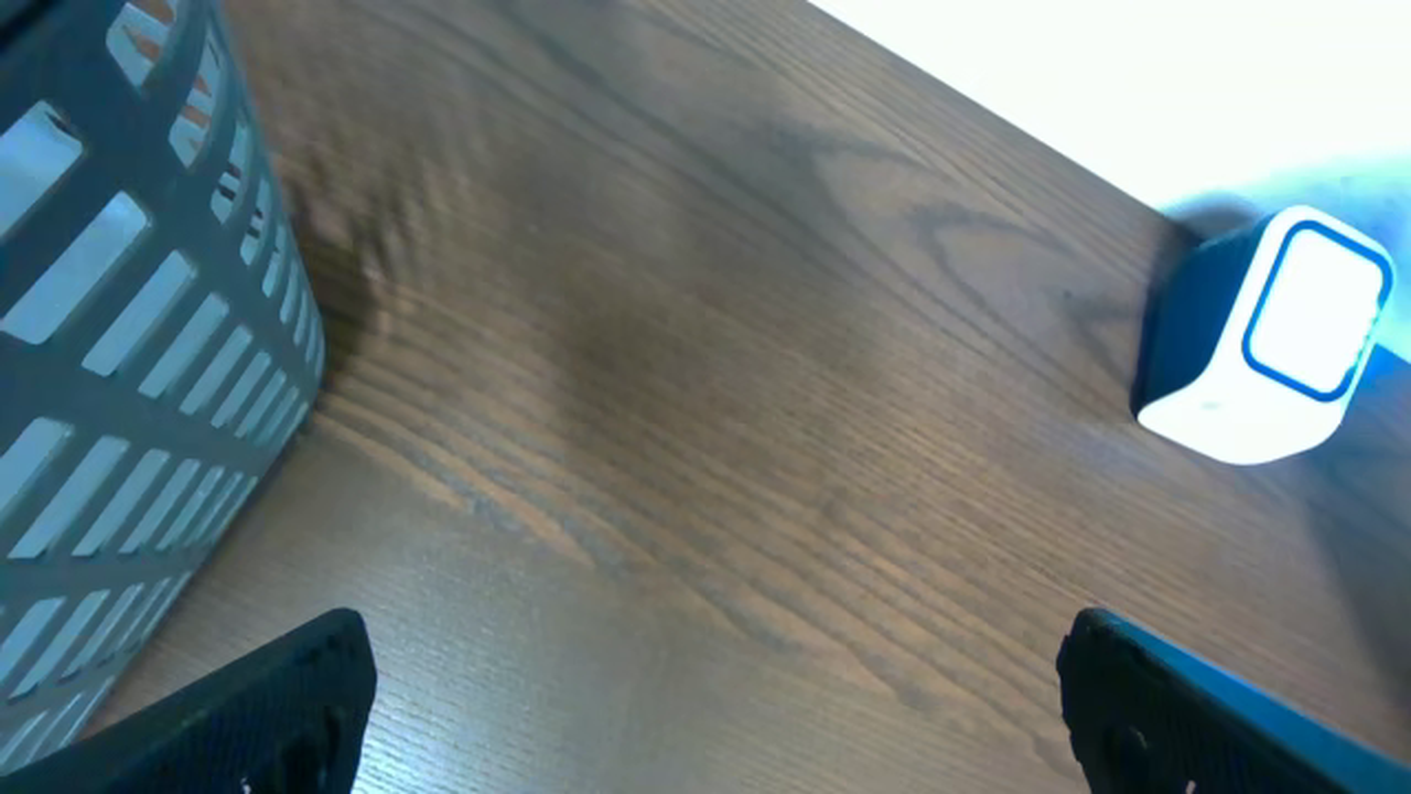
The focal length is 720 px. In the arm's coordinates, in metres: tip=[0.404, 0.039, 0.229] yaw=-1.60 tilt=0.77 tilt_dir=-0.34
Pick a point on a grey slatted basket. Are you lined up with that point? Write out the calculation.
Grey slatted basket: pixel (159, 312)
Spot straight below the gripper: (552, 610)
Offset right in the picture: about -0.116 m
Offset up in the picture: about 0.076 m
Picture right, in the arm's axes = (cos(yaw), sin(yaw)) = (cos(-1.60), sin(-1.60)) = (-0.029, -1.000)
Picture up, in the arm's axes = (-sin(yaw), cos(yaw)) = (1.000, -0.029)
Move = offset right * picture right + offset up * picture up = -0.116 * (-0.029, -1.000) + 0.076 * (1.000, -0.029) = (0.079, 0.114) m
Target = tip + move = (0.404, 0.039) + (0.079, 0.114) = (0.483, 0.153) m
Distance to move = sqrt(0.079^2 + 0.114^2) = 0.139 m
Lined up (within 0.02 m)? 0.139 >= 0.02, so no
